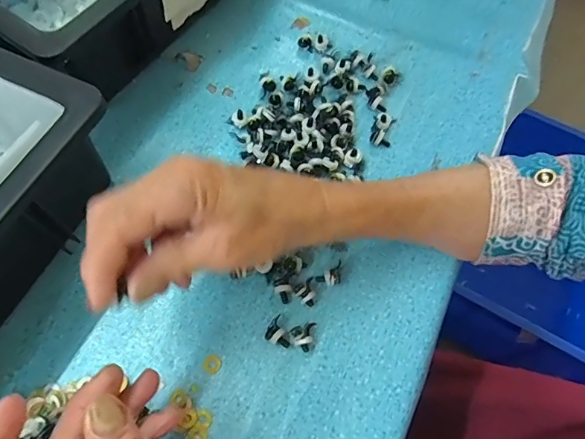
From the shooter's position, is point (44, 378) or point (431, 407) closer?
point (44, 378)

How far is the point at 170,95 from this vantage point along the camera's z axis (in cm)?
38.4

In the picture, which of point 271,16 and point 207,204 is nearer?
point 207,204

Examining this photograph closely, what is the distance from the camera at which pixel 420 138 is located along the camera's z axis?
371 millimetres

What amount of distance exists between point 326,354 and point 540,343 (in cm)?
64.0

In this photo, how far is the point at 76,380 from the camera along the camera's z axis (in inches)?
11.03

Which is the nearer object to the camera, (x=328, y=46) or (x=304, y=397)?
(x=304, y=397)

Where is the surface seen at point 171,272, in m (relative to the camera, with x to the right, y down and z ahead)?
(-0.062, 0.027, 0.223)

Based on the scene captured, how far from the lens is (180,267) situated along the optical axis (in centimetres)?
22.4

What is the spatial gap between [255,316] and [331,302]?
54 mm

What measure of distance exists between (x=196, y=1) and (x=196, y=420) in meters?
0.349

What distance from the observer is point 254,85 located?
390mm

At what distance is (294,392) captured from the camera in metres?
0.282

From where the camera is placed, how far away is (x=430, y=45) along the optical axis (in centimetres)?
40.8

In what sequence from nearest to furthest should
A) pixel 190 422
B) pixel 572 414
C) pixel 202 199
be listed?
1. pixel 202 199
2. pixel 190 422
3. pixel 572 414

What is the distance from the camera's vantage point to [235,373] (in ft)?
0.940

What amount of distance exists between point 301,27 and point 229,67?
0.082 m

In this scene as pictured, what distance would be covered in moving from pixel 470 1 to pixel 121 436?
0.480 meters

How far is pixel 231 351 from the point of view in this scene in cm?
29.2

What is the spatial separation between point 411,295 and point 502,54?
26.3 centimetres

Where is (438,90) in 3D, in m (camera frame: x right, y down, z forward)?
(0.132, -0.117, 0.391)

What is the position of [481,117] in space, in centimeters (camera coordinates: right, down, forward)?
(16.6, -9.0, 38.1)

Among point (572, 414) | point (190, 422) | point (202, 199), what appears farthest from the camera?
point (572, 414)
